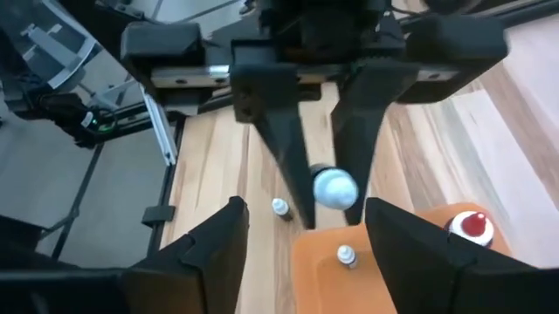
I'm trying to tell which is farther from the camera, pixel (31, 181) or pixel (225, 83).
Pixel (31, 181).
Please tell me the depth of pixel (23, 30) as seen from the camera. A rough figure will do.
1618 millimeters.
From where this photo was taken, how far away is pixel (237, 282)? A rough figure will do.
87 millimeters.
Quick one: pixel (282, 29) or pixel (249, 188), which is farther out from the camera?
Pixel (249, 188).
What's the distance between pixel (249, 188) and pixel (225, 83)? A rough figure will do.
291 millimeters.
